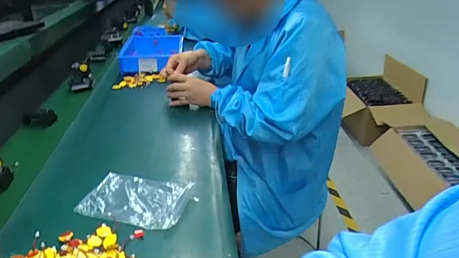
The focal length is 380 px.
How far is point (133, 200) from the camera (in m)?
0.650
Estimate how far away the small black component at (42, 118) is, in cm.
99.5
